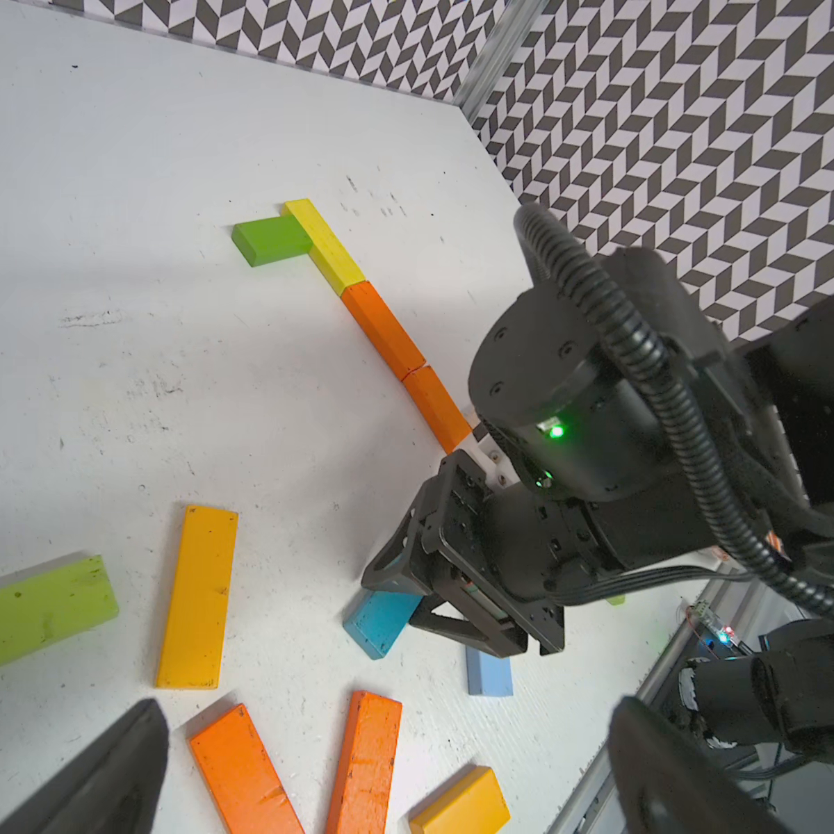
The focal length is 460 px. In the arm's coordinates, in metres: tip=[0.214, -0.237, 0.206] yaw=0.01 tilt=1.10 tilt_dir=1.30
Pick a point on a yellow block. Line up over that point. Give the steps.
Yellow block: at (196, 620)
Going straight down, the gripper lands at: (186, 731)
Gap right in the picture ≈ -0.006 m (measured in the arm's xy plane; from this camera angle, the point appears right of the landing spot)
Gap up in the picture ≈ 0.046 m
Picture right, in the arm's axes = (cos(yaw), sin(yaw)) = (cos(0.01), sin(0.01)) = (1.000, 0.010)
Picture up, in the arm's axes = (-sin(yaw), cos(yaw)) = (-0.010, 1.000)
Move = gap right × picture right + gap up × picture up = -0.006 × (1.000, 0.010) + 0.046 × (-0.010, 1.000) = (-0.006, 0.046) m
Target = tip + move = (0.214, -0.237) + (-0.006, 0.046) = (0.208, -0.191) m
Distance to move = √((-0.006)² + 0.046²) = 0.046 m
Already lined up (within 0.02 m)? 0.046 ≥ 0.02, so no
